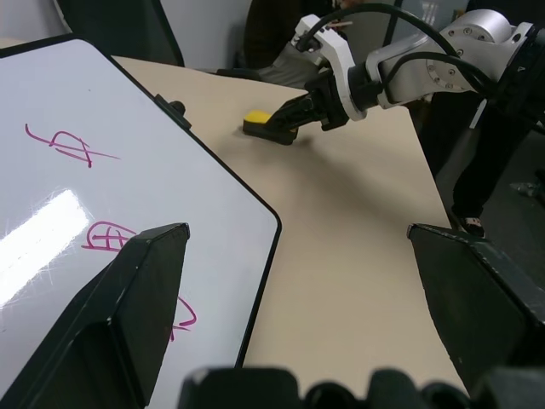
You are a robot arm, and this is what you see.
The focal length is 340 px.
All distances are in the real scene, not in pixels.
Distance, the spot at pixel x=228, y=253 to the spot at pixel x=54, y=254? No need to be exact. 100 mm
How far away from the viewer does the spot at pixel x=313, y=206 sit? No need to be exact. 321 mm
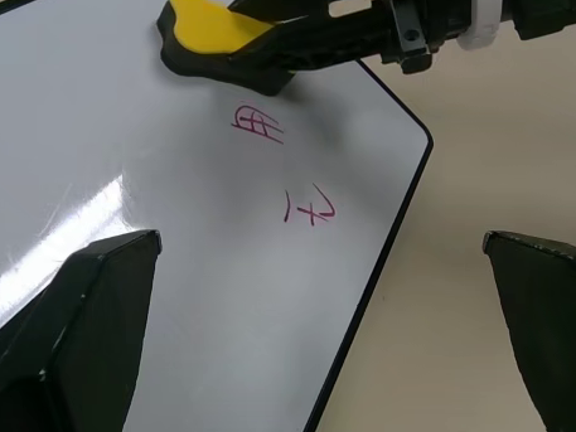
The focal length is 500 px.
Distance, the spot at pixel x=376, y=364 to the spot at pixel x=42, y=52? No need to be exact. 189 mm
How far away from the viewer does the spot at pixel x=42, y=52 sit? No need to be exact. 189 mm
